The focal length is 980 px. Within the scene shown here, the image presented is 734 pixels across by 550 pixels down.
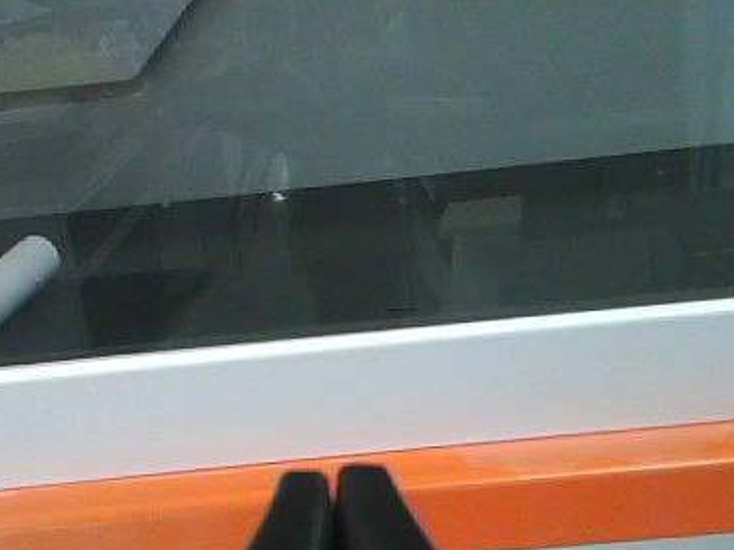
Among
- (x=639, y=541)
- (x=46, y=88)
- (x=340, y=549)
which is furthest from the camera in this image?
(x=46, y=88)

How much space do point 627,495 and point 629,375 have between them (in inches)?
1.34

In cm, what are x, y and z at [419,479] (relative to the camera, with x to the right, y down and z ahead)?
(1.5, 5.7, 27.3)

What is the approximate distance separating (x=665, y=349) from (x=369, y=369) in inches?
3.29

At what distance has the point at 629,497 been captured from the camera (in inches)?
10.69

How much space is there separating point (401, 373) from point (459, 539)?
0.05 meters

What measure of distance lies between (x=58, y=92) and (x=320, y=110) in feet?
0.85

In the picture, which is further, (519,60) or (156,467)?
(519,60)

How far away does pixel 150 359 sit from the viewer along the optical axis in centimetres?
28.0

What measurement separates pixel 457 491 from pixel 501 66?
759 mm

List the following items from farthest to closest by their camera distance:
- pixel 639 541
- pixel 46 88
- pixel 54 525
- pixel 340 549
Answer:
pixel 46 88 → pixel 639 541 → pixel 54 525 → pixel 340 549

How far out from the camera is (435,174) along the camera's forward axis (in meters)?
1.01

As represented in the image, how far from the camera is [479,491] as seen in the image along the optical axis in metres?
0.27

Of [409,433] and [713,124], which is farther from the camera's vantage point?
[713,124]

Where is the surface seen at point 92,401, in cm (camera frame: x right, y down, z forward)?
(-7.9, 3.7, 28.1)

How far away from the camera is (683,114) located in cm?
99.8

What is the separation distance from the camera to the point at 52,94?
96.4cm

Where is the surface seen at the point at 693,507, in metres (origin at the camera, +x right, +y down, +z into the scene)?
(0.089, 0.064, 0.273)

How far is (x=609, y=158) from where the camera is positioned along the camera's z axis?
3.260 ft

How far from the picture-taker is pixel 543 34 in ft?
3.17

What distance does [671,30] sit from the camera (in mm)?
967

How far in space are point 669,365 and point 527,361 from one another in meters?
0.04

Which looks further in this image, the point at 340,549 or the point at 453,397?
the point at 453,397
